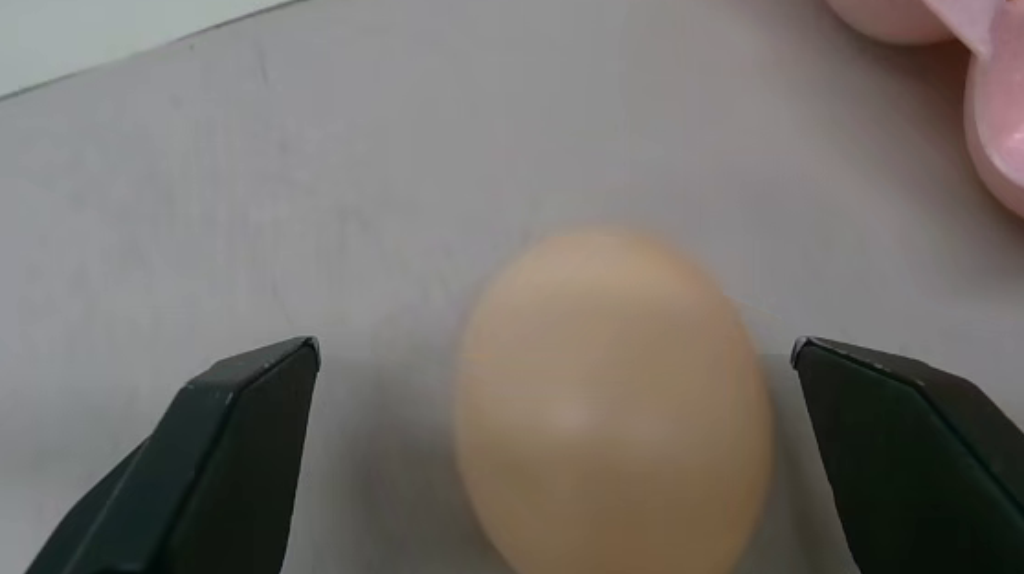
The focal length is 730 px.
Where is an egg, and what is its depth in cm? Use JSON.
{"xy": [612, 419], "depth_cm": 8.2}
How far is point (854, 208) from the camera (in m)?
0.12
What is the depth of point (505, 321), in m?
0.09
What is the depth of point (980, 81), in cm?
10.6
